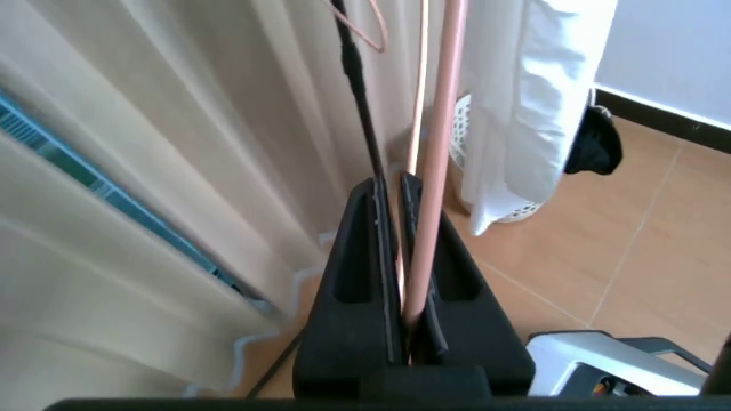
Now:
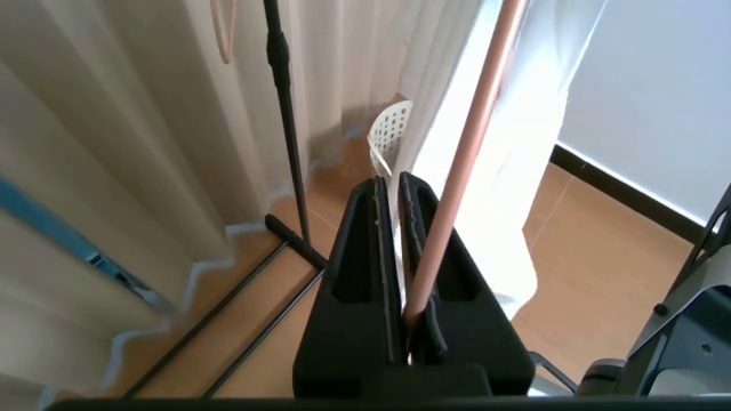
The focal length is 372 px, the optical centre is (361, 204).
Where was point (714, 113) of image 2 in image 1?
out of view
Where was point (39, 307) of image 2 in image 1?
[178, 315]
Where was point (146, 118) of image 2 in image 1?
[245, 142]
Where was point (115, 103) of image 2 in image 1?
[220, 132]
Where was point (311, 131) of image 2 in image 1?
[387, 135]
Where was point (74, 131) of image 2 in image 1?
[192, 161]
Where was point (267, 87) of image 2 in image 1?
[343, 98]
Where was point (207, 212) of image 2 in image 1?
[301, 223]
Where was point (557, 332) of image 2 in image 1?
[688, 316]
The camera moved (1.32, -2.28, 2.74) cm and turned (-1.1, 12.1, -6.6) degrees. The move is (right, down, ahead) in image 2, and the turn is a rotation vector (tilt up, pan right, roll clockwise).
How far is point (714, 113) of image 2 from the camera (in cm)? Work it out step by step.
In image 1: out of view, so can't triangulate
Estimated depth ≈ 95.7 cm
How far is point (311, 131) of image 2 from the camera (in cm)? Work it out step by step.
In image 1: (387, 135)
Lens distortion: small
Without the rotation = (387, 135) rotated by (1.1, -12.1, 6.6) degrees = (316, 126)
Disparity in x = 316 - 311 = 5 px, too small to triangulate
Estimated depth ≈ 117.4 cm
